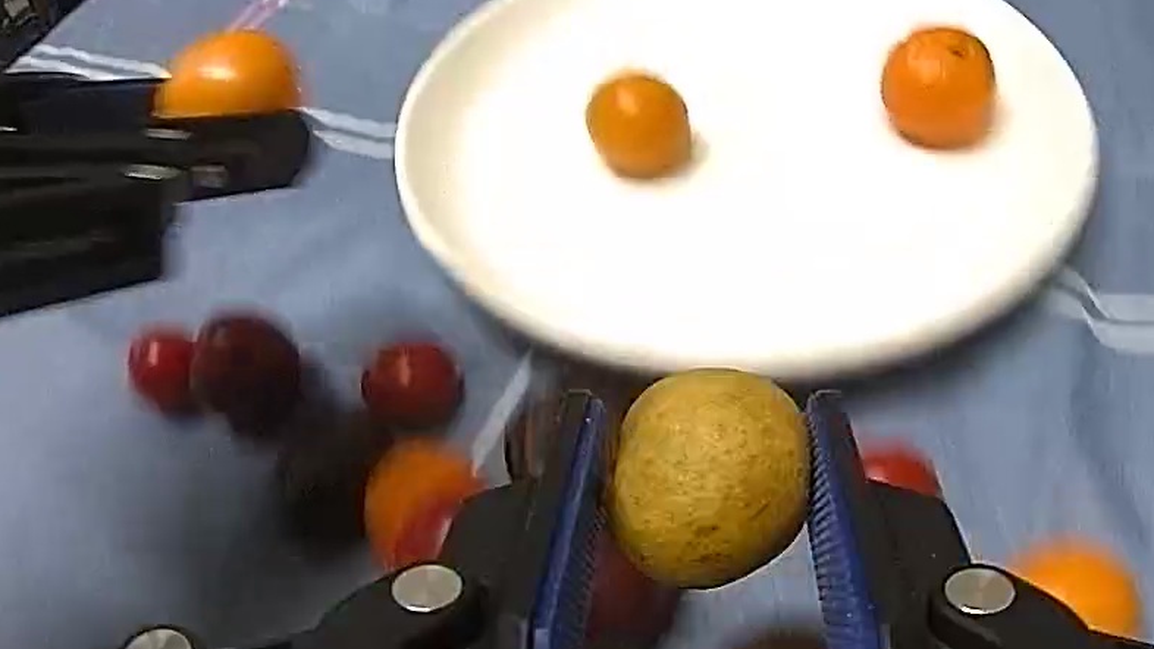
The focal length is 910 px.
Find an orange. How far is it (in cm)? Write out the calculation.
Location: (940, 69)
Edges: (938, 27), (938, 149)
Size in pixels = 149 − 27 = 122 px
Physical size ≈ 4.7 cm
Depth = focal length × physical size / size in pixels = 910 × 4.7 / 122 = 35.1 cm
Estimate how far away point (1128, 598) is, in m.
0.180
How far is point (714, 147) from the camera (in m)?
0.353
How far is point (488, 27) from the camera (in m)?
0.380
